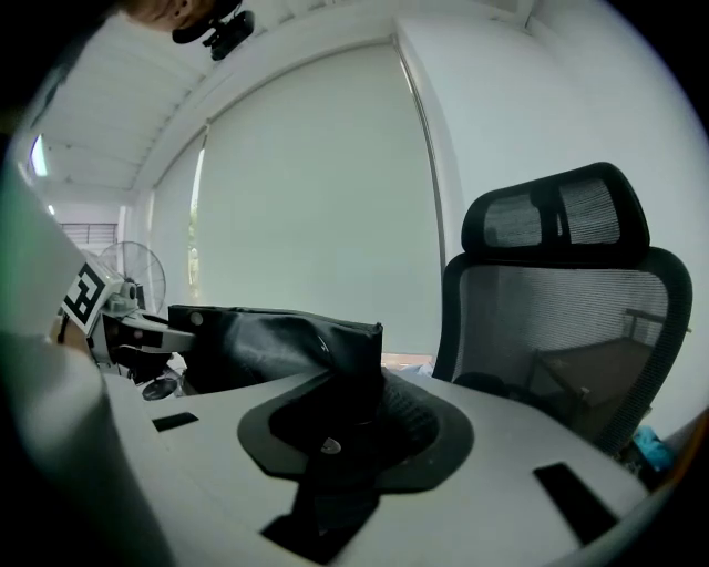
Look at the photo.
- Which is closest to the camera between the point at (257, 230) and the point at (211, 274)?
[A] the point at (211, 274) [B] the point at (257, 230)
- B
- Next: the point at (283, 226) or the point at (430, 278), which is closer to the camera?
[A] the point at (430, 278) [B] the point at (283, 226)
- A
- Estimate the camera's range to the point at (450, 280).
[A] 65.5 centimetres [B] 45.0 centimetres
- B
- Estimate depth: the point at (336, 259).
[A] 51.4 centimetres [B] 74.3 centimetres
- B
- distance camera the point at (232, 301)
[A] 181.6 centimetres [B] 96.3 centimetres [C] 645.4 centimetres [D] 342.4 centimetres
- B
